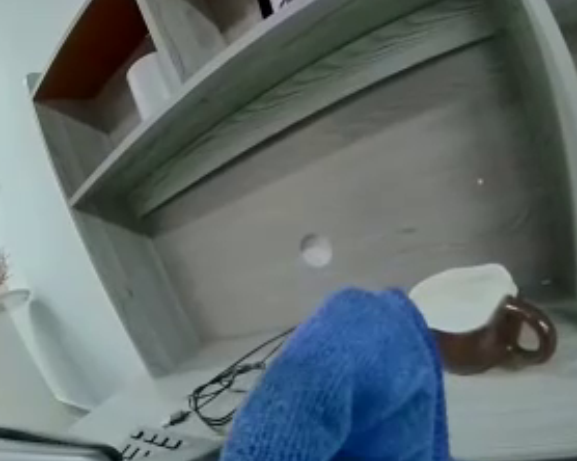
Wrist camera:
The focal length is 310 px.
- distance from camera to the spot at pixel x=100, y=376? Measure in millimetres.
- The camera is 1048 millimetres from the spot at pixel x=100, y=376.
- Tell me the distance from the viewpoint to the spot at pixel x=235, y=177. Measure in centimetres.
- I'd say 48 centimetres.
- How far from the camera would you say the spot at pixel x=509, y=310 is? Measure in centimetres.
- It's roughly 20 centimetres from the lens.
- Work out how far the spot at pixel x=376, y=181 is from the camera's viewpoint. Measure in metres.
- I'd estimate 0.39 metres.
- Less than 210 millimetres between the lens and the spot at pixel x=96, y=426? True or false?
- False
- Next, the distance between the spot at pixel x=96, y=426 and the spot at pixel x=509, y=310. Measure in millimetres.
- About 545 millimetres.
